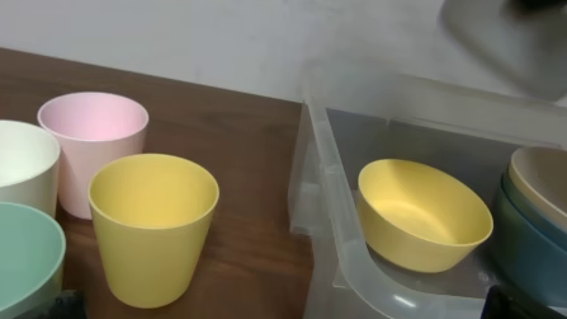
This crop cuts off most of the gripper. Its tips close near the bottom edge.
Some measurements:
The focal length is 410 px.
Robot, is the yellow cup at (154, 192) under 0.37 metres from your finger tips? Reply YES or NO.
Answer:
YES
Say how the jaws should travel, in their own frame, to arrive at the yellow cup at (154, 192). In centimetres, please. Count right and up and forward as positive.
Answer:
(-8.7, -7.5, +18.2)
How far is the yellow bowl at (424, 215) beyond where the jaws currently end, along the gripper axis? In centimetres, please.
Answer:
27.5
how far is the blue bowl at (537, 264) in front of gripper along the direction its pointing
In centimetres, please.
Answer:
18.5
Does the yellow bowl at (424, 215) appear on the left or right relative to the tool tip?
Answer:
right
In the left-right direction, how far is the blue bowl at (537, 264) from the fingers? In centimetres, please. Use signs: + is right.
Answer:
+20.6
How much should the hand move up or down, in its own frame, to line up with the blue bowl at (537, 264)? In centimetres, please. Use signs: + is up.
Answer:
-14.2
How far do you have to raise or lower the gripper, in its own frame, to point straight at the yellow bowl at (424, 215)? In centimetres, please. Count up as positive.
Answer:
-15.4
